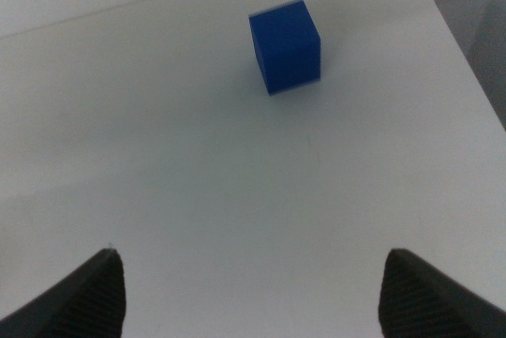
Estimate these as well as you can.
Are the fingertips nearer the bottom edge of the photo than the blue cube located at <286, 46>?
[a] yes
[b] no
a
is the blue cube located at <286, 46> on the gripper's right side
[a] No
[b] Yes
b
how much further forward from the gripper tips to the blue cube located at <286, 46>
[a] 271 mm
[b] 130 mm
a
